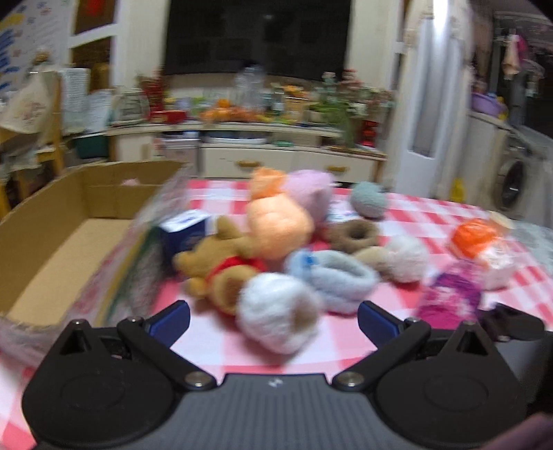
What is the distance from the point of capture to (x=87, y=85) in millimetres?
1014

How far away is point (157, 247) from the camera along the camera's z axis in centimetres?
22.9

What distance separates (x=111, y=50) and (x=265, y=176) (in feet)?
5.447

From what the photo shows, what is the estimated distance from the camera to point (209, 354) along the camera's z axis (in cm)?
19.7

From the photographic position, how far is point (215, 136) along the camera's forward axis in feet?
4.059

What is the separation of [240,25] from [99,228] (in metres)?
1.387

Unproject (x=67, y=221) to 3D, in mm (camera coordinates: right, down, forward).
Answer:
(-307, -32, 289)

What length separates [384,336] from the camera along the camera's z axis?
0.341 feet

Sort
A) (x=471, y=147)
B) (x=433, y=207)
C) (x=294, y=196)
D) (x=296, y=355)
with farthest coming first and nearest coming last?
(x=471, y=147) > (x=433, y=207) > (x=294, y=196) > (x=296, y=355)

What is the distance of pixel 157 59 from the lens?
1.110m

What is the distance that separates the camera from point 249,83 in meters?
1.125

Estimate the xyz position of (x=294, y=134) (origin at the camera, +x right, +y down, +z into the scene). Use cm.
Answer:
(10.6, -57.7, 128.7)

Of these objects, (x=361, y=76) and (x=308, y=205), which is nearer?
(x=308, y=205)

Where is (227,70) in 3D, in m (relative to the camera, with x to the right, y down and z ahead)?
(-0.266, -0.966, 1.194)

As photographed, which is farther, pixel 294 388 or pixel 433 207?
pixel 433 207

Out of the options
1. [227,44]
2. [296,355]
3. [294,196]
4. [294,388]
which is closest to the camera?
[294,388]

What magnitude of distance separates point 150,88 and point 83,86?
44.4cm

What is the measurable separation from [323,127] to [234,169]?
55.1 centimetres

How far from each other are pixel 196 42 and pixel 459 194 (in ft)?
6.705

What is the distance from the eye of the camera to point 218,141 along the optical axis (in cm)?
122.6

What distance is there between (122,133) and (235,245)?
4.227ft

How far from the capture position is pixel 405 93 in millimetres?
1150

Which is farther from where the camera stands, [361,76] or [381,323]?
[361,76]
